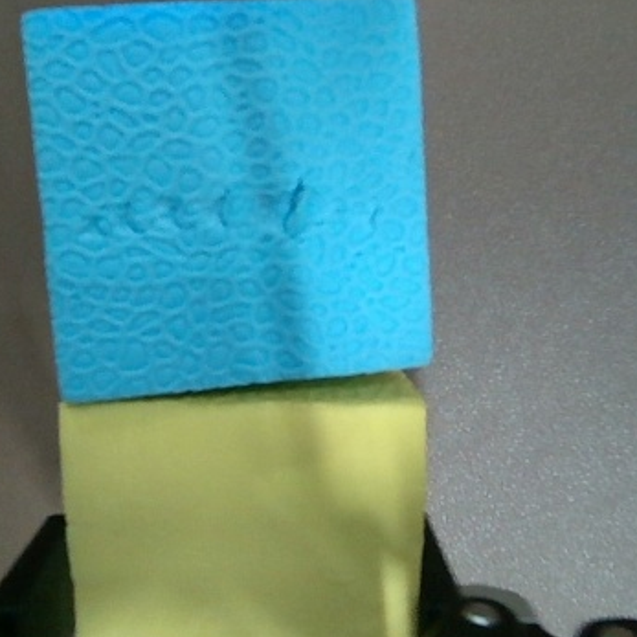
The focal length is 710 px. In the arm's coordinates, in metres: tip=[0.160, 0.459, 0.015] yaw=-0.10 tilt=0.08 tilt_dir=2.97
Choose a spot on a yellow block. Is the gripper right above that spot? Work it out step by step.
Yellow block: pixel (246, 524)
Where the gripper would land: (238, 538)
Offset right in the picture: about 0.009 m
Offset up in the picture: about 0.024 m
Picture right, in the arm's axes = (cos(yaw), sin(yaw)) = (cos(-0.10), sin(-0.10)) = (0.995, -0.100)
Picture up, in the arm's axes = (-sin(yaw), cos(yaw)) = (0.100, 0.995)
Move = offset right * picture right + offset up * picture up = 0.009 * (0.995, -0.100) + 0.024 * (0.100, 0.995) = (0.011, 0.023) m
Goal = tip + move = (0.160, 0.459) + (0.011, 0.023) = (0.171, 0.482) m
Length of the move = sqrt(0.011^2 + 0.023^2) = 0.025 m
Lined up (within 0.02 m)? 0.025 >= 0.02, so no
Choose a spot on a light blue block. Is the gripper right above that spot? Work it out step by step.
Light blue block: pixel (230, 147)
Where the gripper would land: (238, 538)
Offset right in the picture: about 0.007 m
Offset up in the picture: about 0.086 m
Picture right, in the arm's axes = (cos(yaw), sin(yaw)) = (cos(-0.10), sin(-0.10)) = (0.995, -0.100)
Picture up, in the arm's axes = (-sin(yaw), cos(yaw)) = (0.100, 0.995)
Move = offset right * picture right + offset up * picture up = 0.007 * (0.995, -0.100) + 0.086 * (0.100, 0.995) = (0.016, 0.085) m
Goal = tip + move = (0.160, 0.459) + (0.016, 0.085) = (0.176, 0.544) m
Length of the move = sqrt(0.016^2 + 0.085^2) = 0.086 m
Lined up (within 0.02 m)? 0.086 >= 0.02, so no
